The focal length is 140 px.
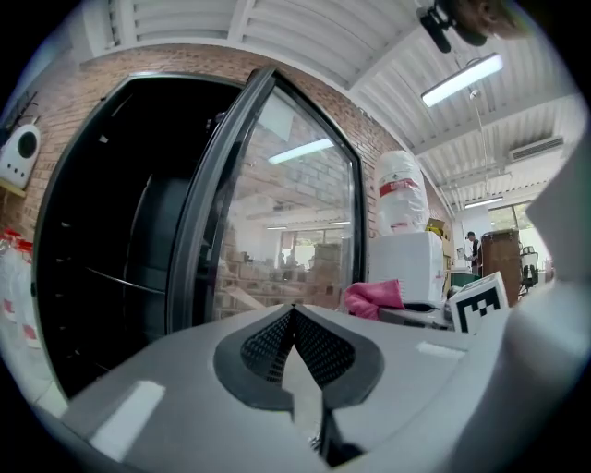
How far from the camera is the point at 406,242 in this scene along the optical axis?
469 mm

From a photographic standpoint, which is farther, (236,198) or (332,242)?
(332,242)

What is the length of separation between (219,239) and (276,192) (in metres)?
0.115

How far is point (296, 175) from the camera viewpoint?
236 mm

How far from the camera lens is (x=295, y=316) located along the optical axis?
0.321 ft

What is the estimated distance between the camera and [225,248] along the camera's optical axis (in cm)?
13.3

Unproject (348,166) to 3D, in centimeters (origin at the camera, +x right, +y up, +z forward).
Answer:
(15.8, 20.5, 37.5)

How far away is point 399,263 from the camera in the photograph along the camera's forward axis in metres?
0.484

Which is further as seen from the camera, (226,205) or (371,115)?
(371,115)

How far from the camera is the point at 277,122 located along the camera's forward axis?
0.688ft

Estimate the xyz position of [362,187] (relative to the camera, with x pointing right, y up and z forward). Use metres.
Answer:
(0.197, 0.143, 0.374)

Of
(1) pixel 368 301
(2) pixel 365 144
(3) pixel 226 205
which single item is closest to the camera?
(3) pixel 226 205

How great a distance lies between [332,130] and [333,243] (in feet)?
0.949

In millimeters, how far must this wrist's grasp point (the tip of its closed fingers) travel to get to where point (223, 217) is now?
104

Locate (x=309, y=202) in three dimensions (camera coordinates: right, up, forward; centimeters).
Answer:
(2.7, 6.1, 25.5)

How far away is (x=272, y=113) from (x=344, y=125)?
1135 mm

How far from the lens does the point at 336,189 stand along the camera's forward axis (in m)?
0.322

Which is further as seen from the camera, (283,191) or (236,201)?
(283,191)

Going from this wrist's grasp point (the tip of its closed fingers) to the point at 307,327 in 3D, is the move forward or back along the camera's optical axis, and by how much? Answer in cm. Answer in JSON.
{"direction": "back", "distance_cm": 2.6}

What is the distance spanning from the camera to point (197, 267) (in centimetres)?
9.5

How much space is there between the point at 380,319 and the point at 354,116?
1.636 meters

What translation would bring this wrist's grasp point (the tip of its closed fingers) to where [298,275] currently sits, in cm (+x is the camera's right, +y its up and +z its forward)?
(-0.2, -1.1, 10.9)

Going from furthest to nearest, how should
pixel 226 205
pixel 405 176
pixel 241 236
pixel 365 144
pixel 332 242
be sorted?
pixel 365 144
pixel 405 176
pixel 332 242
pixel 241 236
pixel 226 205

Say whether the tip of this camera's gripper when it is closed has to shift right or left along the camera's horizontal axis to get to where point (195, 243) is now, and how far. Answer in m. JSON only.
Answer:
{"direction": "left", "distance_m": 0.084}

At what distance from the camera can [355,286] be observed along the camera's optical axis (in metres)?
0.247

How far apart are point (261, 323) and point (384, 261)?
2.056 ft

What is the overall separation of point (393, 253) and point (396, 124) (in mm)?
2457
